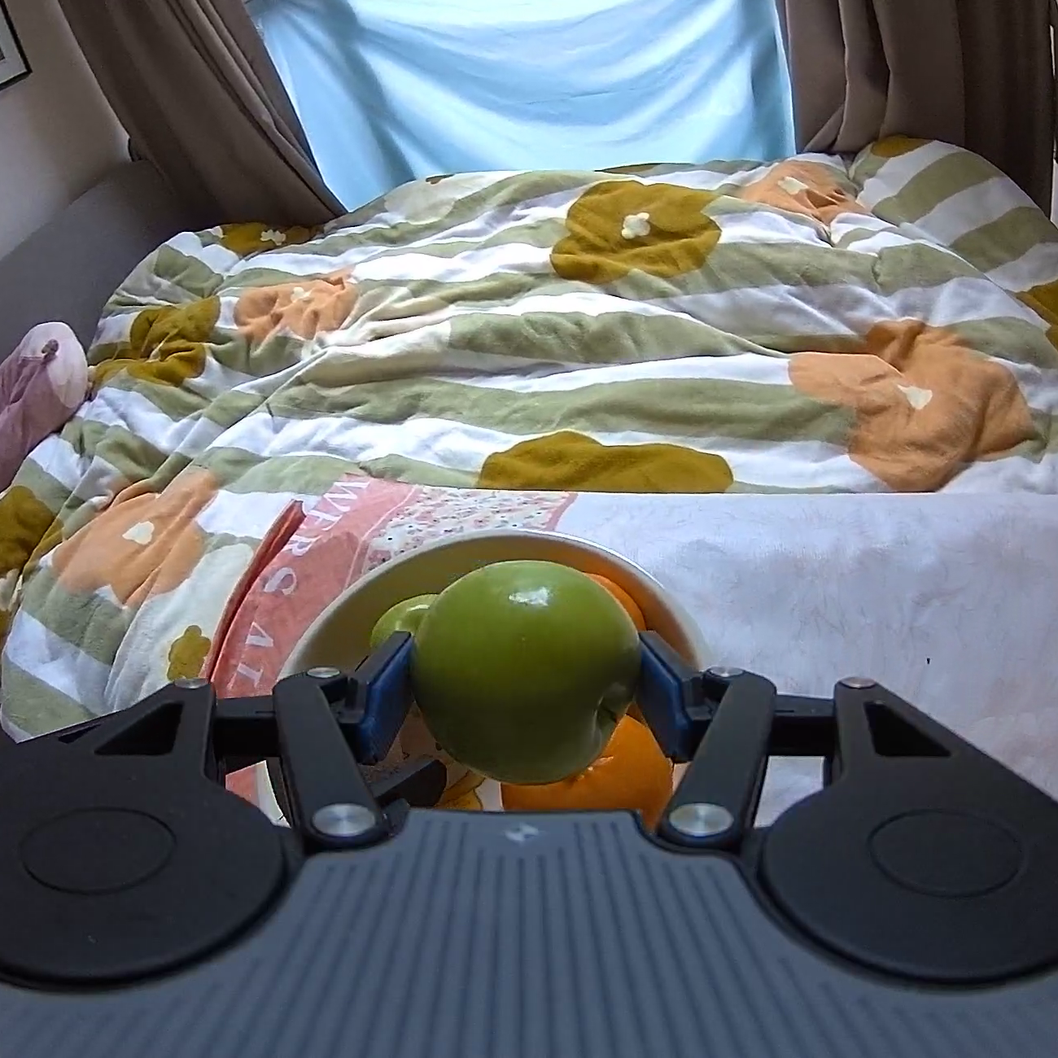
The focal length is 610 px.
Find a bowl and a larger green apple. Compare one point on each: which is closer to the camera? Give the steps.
Bowl: at (340, 607), depth ≈ 28.5 cm
Larger green apple: at (522, 680), depth ≈ 11.1 cm
Depths: 11.1 < 28.5
Answer: larger green apple
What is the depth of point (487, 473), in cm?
64.5
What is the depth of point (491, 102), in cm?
119.6
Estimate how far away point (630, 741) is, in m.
0.193
